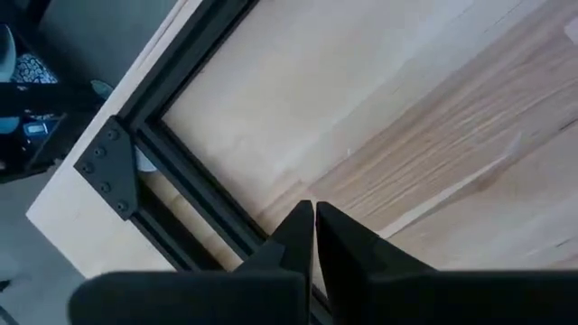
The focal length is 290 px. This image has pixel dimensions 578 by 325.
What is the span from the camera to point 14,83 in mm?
796

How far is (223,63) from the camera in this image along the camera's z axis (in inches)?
8.31

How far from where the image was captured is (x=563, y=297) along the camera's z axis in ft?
0.116

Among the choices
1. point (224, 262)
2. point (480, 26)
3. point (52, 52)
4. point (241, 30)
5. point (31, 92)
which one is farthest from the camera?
point (52, 52)

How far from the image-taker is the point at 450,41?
0.176m

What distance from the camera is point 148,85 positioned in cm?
21.0

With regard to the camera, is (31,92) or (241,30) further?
(31,92)

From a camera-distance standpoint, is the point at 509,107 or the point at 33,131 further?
the point at 33,131

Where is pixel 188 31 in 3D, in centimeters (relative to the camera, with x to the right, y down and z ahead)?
(-6.8, -8.9, 19.3)

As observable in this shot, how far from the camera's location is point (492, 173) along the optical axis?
18.9cm

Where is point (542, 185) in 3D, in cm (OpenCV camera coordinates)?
(16.0, 1.3, 18.4)

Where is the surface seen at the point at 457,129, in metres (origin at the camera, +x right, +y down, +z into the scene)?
(0.107, -0.023, 0.188)

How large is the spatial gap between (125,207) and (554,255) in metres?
0.313

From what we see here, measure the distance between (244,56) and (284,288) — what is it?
19.8 cm

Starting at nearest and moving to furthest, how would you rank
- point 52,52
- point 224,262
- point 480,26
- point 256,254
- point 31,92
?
1. point 256,254
2. point 480,26
3. point 224,262
4. point 31,92
5. point 52,52

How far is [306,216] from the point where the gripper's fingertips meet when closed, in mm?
22

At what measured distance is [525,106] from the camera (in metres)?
0.176

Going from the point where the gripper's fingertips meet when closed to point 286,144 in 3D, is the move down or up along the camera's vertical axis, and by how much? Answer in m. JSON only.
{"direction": "up", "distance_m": 0.034}

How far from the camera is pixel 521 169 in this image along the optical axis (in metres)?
0.185

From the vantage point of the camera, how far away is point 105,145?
0.225 m

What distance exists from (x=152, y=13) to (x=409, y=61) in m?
1.151

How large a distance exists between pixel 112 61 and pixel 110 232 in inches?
44.08

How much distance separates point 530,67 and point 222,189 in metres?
0.221

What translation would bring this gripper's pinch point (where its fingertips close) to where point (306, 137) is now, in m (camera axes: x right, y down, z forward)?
(0.001, -0.039, 0.102)

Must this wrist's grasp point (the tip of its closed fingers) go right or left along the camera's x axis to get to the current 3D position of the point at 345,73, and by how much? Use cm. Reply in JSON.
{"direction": "right", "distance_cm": 2.6}

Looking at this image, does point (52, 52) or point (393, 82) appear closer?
point (393, 82)
